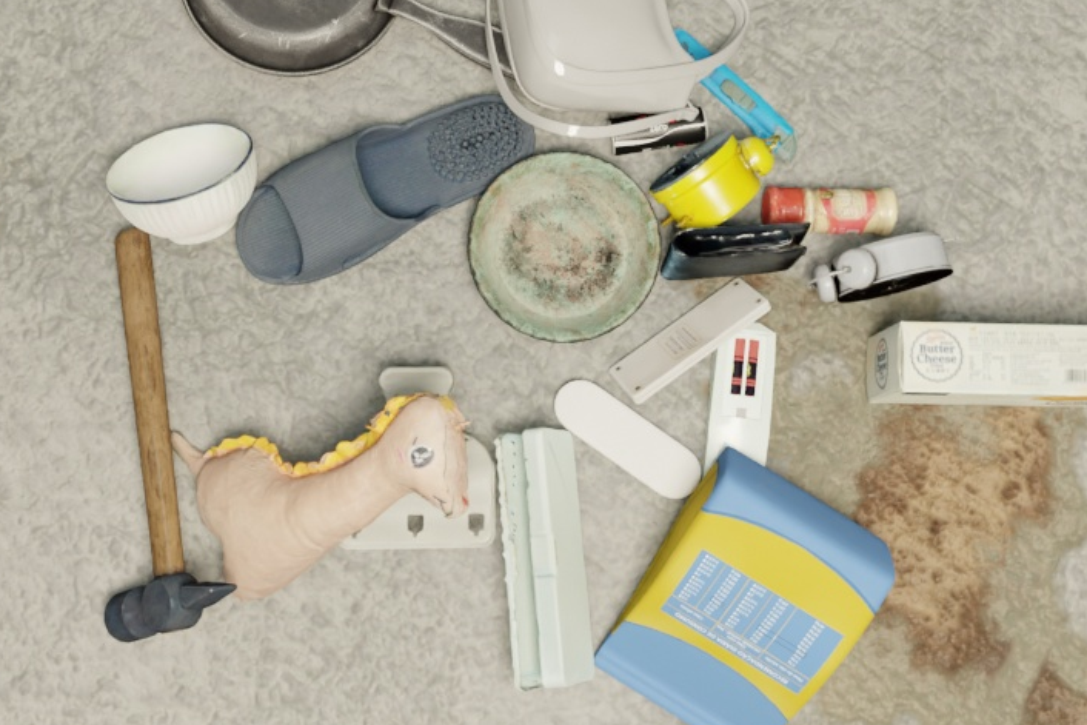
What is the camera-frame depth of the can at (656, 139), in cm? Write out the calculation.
Opposite edges: (613, 139), (708, 129)
True size across the view ≈ 8.0 cm
Size in pixels = √((708 − 613)² + (139 − 129)²) = 96 px
Focal length ≈ 1410 px
Depth = focal length × true size / size in pixels = 1410 × 8.0 / 96 = 117.5 cm
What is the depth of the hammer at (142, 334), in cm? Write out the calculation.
Opposite edges: (145, 232), (129, 641)
True size across the view ≈ 32.1 cm
Size in pixels = √((145 − 129)² + (641 − 232)²) = 409 px
Depth = focal length × true size / size in pixels = 1410 × 32.1 / 409 = 110.7 cm
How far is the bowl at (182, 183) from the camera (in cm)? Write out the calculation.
Opposite edges: (105, 181), (258, 181)
True size across the view ≈ 12.2 cm
Size in pixels = 258 − 105 = 153 px
Depth = focal length × true size / size in pixels = 1410 × 12.2 / 153 = 112.4 cm
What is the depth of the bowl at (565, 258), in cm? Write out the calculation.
Opposite edges: (467, 246), (663, 246)
True size across the view ≈ 16.2 cm
Size in pixels = 663 − 467 = 196 px
Depth = focal length × true size / size in pixels = 1410 × 16.2 / 196 = 116.5 cm
